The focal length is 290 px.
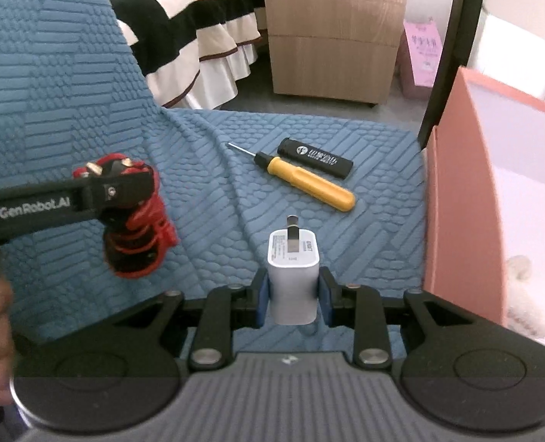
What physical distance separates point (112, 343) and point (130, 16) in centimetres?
50.9

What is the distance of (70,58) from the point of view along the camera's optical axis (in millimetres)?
225

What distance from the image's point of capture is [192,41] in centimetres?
47.8

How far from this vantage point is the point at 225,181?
302 millimetres

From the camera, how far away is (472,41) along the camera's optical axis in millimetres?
185

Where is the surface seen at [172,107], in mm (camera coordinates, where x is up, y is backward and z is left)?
(217, -496, 197)

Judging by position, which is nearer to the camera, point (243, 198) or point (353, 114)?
point (243, 198)

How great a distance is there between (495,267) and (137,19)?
557 millimetres

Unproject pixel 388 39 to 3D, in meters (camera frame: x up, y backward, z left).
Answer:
(0.538, -0.669, -0.338)

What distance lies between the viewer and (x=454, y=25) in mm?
190

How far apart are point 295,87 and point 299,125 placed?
0.683m

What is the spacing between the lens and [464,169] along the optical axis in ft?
0.590

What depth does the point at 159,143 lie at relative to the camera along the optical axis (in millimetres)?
347

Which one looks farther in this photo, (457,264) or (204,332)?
(457,264)

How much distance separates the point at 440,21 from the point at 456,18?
1.099 metres

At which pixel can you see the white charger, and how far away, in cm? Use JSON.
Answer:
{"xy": [292, 276], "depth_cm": 11.8}

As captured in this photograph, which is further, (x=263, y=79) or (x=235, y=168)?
(x=263, y=79)

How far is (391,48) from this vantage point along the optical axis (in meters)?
0.693
